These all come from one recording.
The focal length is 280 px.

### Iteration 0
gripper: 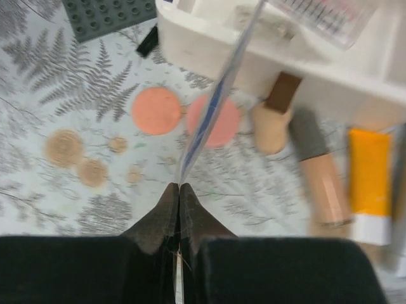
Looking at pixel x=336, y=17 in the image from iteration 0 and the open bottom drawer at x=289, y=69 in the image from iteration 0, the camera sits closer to the open bottom drawer at x=289, y=69 in the image from iteration 0.

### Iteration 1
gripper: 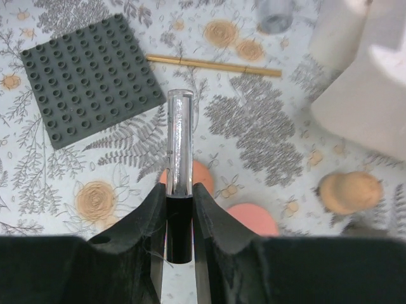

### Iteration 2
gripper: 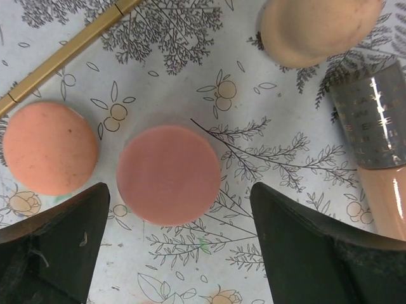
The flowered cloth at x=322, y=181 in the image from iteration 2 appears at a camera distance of 16.6 centimeters.

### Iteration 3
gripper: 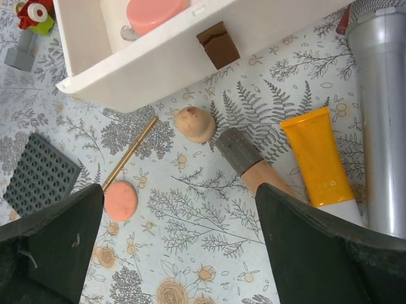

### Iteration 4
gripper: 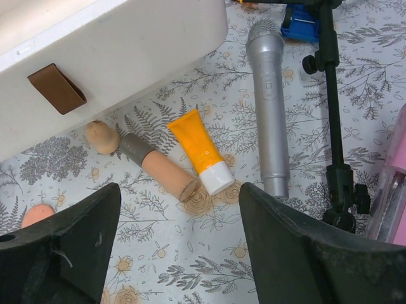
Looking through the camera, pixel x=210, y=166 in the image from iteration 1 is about 28.0 centimeters away.

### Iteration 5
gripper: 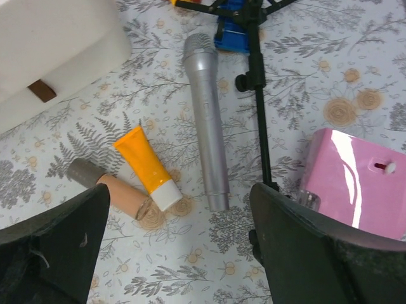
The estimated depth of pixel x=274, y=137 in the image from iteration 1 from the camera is 29.4 centimeters.
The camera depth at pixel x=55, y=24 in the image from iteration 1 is 32.1 centimeters.
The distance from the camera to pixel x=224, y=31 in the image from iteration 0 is 23.4 centimeters.
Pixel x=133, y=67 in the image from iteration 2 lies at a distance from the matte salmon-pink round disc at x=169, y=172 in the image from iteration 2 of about 6.0 centimeters.
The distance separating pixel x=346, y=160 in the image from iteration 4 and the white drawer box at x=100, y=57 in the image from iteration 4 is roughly 27.3 centimeters.
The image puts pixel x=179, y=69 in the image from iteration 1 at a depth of 31.2 centimeters.
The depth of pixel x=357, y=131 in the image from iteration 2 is 14.0 centimeters.
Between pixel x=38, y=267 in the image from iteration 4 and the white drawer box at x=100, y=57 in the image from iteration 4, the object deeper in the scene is the white drawer box at x=100, y=57 in the image from iteration 4.
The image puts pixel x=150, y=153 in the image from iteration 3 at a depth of 35.3 centimeters.
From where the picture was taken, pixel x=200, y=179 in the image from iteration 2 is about 14.3 centimeters away.
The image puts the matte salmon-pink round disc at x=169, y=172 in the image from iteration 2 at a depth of 14.1 centimeters.
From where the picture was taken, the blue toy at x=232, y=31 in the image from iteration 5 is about 37.7 centimeters away.
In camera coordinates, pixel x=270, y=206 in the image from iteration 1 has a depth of 27.2 centimeters.
